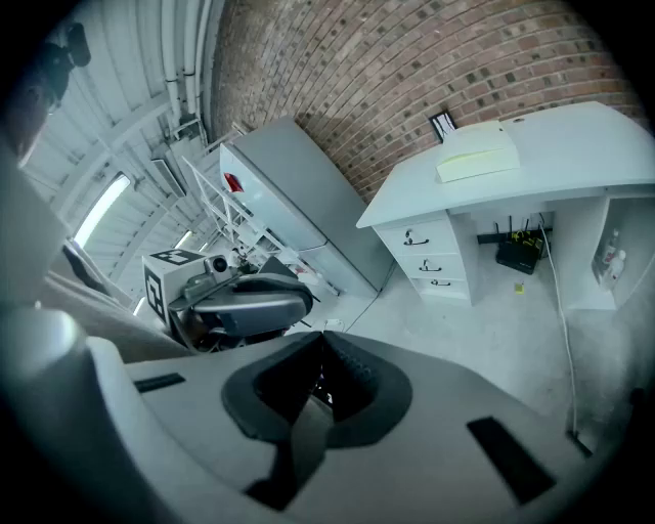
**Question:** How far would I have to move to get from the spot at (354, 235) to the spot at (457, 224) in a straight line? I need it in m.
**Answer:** 0.70 m.

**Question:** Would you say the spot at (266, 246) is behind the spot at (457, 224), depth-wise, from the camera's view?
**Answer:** Yes.

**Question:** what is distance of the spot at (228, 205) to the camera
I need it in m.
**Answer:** 1.29 m.

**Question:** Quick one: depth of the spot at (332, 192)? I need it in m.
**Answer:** 1.03 m.

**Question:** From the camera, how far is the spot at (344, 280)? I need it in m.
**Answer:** 1.31 m.

